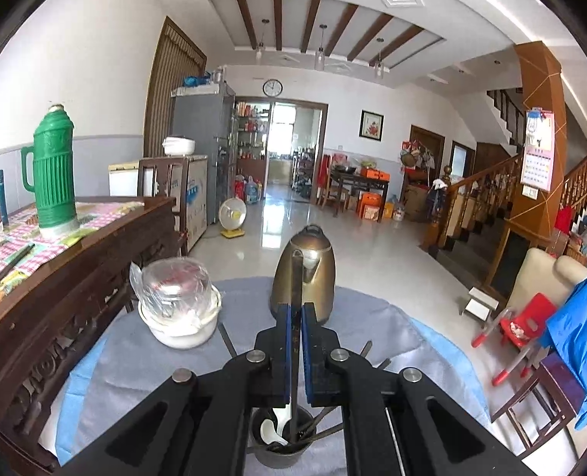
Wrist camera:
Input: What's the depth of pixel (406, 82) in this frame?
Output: 3.32m
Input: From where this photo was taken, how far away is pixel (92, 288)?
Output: 0.37m
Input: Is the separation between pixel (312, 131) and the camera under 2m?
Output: No
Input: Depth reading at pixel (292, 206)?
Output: 4.21m
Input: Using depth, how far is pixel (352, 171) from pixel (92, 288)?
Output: 4.06m
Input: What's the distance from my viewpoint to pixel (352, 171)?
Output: 3.93m
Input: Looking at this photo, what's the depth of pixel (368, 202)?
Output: 4.02m
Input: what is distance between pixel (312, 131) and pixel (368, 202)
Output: 1.78m
